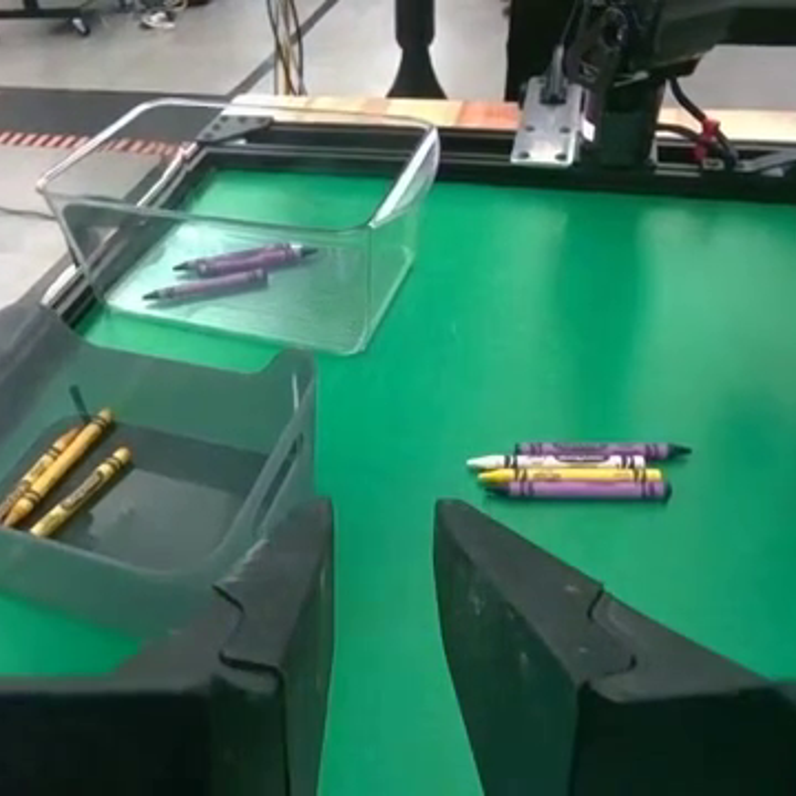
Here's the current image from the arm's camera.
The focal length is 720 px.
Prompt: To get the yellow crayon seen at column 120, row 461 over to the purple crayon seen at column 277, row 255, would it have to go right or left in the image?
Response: right

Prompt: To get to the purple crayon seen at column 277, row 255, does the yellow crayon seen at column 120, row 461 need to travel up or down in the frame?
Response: up

